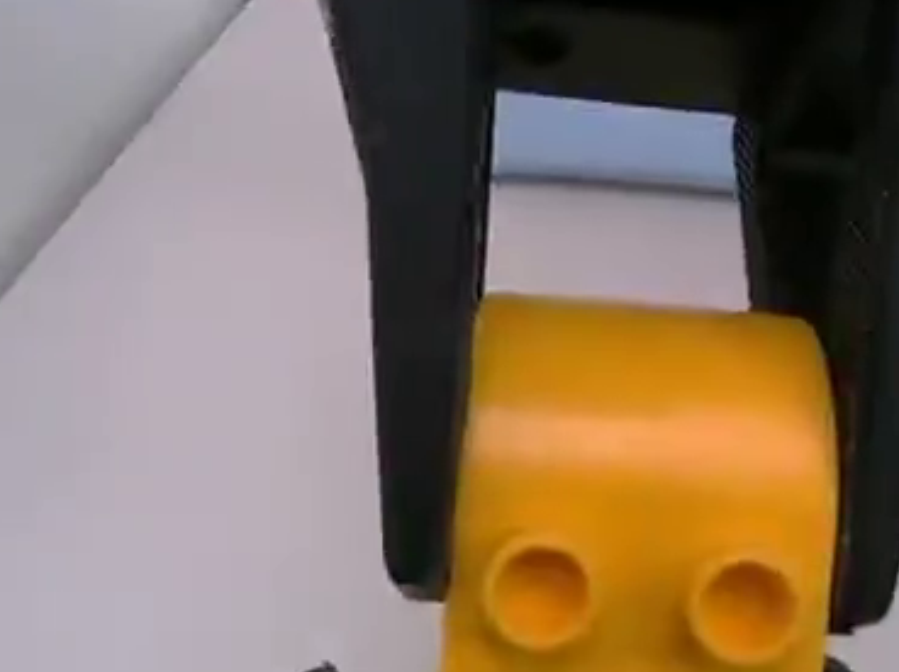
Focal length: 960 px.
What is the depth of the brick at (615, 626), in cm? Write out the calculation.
Actual span ≈ 3.1 cm
Endpoints: (445, 613), (823, 643)
Span in pixels = √((823 - 445)² + (643 - 613)²) = 379 px
Distance = focal length · actual span / span in pixels = 960 · 3.1 / 379 = 7.9 cm
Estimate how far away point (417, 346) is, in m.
0.074
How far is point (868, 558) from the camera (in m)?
0.078
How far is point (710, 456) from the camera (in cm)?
7.7
